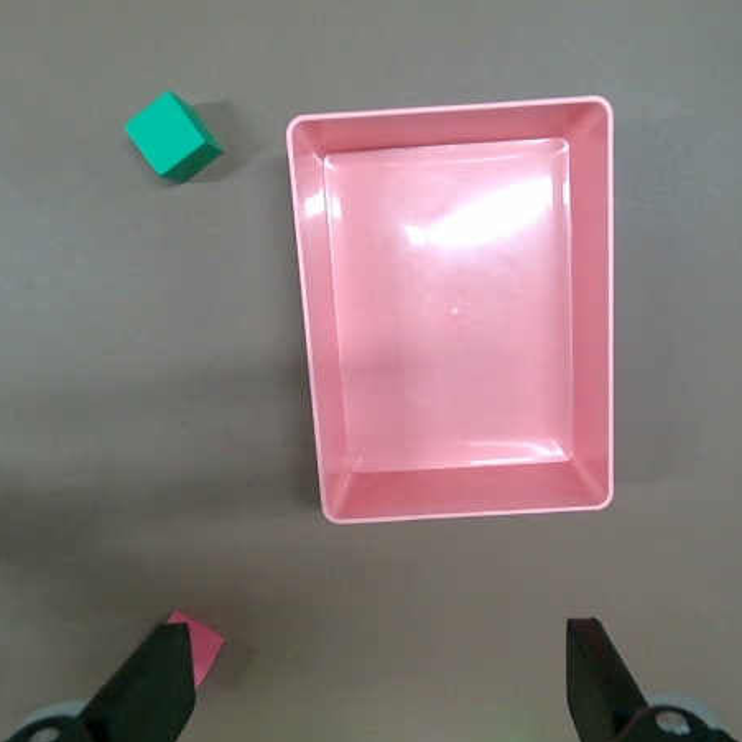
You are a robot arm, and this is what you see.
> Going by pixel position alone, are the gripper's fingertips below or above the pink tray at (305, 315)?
below
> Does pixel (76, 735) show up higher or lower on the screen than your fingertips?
lower
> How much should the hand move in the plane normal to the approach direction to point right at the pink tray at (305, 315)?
left 3.1 in; up 3.3 in
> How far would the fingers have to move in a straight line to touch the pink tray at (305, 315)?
14.7 in
